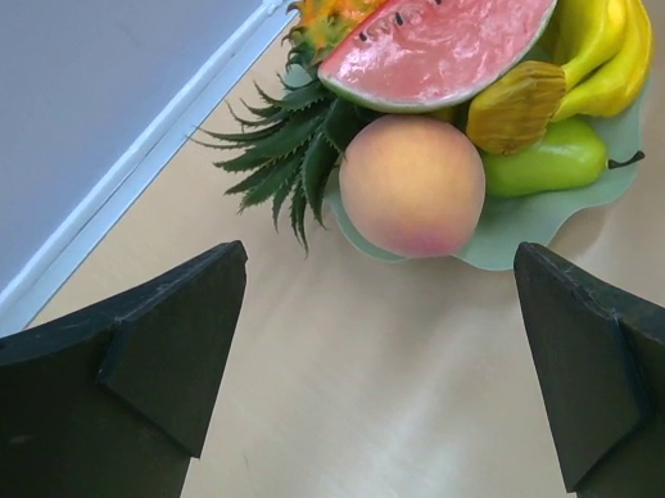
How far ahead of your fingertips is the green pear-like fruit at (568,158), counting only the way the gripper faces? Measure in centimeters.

10.9 centimeters.

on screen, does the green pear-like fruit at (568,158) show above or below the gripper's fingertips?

Above.

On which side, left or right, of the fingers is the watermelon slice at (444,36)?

Right.

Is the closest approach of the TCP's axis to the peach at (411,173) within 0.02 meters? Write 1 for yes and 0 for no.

0

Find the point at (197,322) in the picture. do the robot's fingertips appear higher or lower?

Higher.

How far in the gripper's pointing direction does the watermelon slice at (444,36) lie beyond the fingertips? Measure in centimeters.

12.5 centimeters.

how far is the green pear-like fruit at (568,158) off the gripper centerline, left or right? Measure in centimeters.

Right 9.9 centimeters.

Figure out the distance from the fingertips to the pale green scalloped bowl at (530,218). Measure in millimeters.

171 millimeters.

